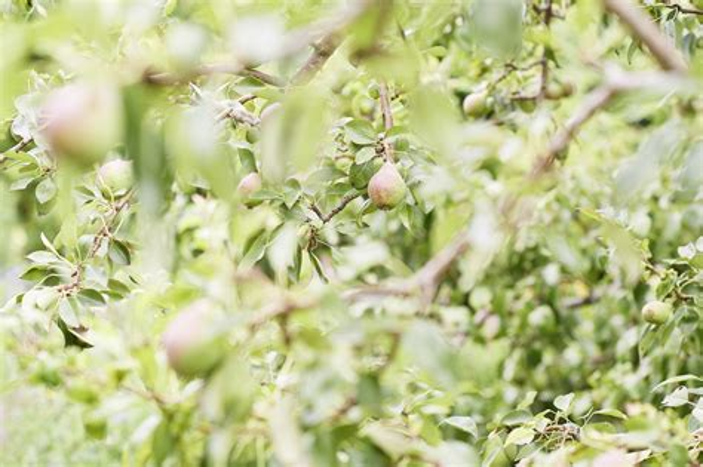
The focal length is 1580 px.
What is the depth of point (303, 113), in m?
1.568
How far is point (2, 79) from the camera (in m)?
1.513
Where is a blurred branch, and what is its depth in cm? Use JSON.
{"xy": [510, 200], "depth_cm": 166.6}
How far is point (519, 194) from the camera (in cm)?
164.2
